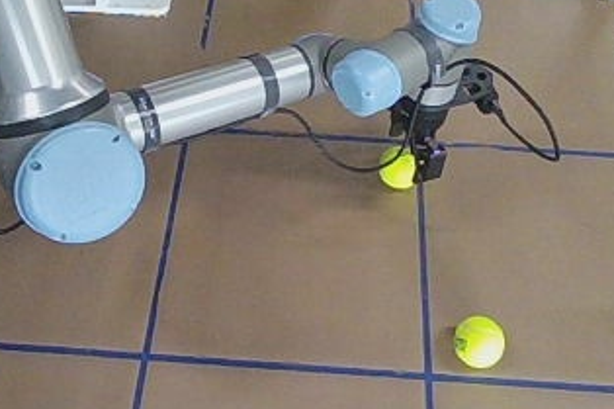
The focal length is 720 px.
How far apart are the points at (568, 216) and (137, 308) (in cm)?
69.0
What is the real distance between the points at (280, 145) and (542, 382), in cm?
54.2
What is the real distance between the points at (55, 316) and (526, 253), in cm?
71.9
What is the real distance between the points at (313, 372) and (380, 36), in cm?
66.8
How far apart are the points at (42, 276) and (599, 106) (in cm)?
98.4
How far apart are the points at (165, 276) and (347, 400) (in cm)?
32.3
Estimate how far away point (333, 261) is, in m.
1.11
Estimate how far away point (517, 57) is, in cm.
135.4
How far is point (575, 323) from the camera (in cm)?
105.5
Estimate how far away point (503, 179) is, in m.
1.20
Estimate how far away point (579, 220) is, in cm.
115.3
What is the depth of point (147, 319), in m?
1.05
